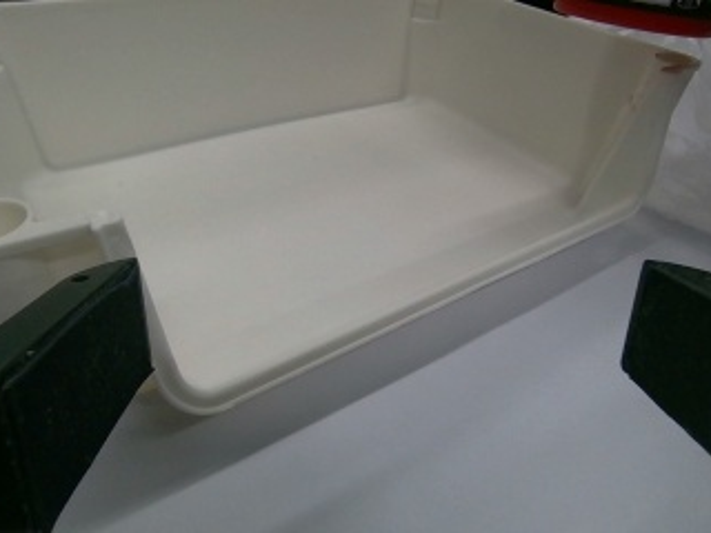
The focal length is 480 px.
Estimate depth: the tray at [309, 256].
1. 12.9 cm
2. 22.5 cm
2. 22.5 cm
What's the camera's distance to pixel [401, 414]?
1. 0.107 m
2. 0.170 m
2. 0.170 m
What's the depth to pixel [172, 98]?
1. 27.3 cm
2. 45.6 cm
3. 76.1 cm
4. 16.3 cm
1. 27.3 cm
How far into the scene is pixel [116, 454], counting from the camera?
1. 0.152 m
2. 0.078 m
1. 0.152 m
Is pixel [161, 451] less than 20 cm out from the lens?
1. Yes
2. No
1. Yes
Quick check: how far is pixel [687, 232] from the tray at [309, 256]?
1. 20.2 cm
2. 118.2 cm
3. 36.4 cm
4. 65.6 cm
1. 20.2 cm
